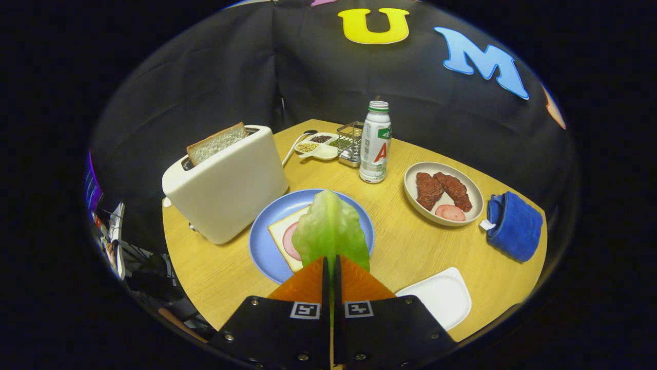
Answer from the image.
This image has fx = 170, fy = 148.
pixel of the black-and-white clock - Black-and-white clock not found.
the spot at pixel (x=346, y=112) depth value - 66.6cm.
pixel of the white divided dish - (x=318, y=145)
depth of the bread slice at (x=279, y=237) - 25.7cm.
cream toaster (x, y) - (x=225, y=183)
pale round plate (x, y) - (x=475, y=198)
